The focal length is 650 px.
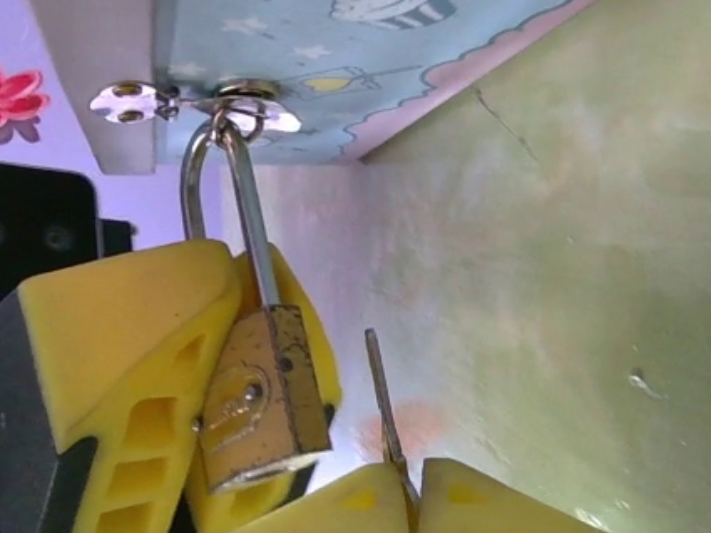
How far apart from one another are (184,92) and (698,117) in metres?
0.089

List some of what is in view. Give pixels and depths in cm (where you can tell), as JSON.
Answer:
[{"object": "brass-gold padlock", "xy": [261, 400], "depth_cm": 11.0}, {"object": "key", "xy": [382, 400]}]

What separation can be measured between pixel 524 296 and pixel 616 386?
0.028 meters

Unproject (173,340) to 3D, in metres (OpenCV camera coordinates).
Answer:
(-0.030, 0.012, 0.111)

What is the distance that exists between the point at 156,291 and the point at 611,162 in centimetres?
7.8

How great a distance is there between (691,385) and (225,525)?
9.7 centimetres

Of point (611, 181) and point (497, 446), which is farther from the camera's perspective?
point (497, 446)

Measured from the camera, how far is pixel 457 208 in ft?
0.477

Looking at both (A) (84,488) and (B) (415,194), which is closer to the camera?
(A) (84,488)

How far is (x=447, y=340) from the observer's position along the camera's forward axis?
0.512 feet

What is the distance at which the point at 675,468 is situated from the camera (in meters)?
0.086

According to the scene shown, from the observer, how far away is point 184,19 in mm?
92

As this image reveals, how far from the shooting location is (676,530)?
0.285ft

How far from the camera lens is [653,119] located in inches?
3.34

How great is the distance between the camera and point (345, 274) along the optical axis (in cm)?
23.8

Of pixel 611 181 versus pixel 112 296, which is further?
pixel 112 296

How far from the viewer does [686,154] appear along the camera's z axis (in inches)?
3.14

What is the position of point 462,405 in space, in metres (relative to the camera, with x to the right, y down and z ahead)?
(0.025, 0.032, 0.150)
